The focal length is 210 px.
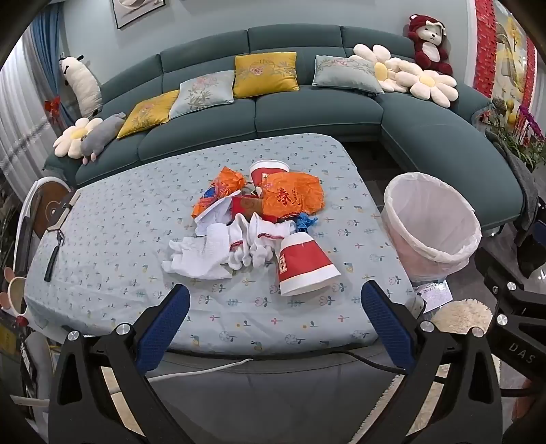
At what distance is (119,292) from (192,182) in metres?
0.338

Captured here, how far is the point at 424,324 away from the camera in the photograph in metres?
0.061

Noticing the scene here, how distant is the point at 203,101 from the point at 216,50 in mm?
570

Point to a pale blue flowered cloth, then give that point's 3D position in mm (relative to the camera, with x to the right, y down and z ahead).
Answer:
(137, 211), at (-374, -28, 488)

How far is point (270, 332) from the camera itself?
0.887 feet

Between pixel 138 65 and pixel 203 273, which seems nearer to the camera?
pixel 203 273

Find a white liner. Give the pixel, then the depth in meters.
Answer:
(432,223), 0.457 meters

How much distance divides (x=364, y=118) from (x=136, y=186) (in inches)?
42.64

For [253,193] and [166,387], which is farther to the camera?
[253,193]

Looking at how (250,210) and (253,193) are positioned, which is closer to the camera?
(250,210)

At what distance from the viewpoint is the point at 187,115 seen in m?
1.040

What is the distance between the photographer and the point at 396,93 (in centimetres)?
102.3

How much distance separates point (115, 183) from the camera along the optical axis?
24.54 inches

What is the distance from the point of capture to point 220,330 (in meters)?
0.278

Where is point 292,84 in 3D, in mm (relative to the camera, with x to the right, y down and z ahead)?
(113, -804, 1044)

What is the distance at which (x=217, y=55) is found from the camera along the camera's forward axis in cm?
115.5

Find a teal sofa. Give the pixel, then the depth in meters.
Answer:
(307, 109), 0.942 meters

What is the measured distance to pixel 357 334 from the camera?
25.4 cm

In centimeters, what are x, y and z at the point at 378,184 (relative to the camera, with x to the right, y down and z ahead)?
(59.2, -21.1, 107.5)

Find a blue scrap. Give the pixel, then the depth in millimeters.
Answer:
[305,221], 376 millimeters

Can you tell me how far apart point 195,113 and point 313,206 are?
102.1 cm
